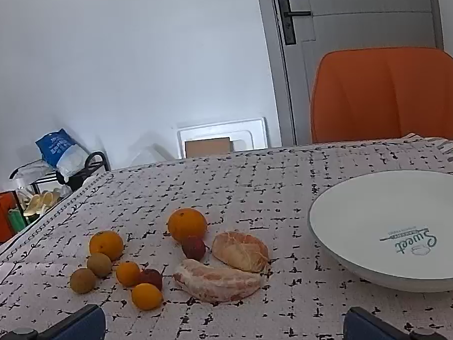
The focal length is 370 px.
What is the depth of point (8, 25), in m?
1.79
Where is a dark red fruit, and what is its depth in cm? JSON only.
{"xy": [193, 246], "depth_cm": 37.2}
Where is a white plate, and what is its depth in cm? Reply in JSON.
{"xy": [407, 230], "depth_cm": 34.2}
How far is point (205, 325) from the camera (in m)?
0.29
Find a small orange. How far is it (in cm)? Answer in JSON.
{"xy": [107, 242], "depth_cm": 39.6}
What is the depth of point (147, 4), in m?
1.65
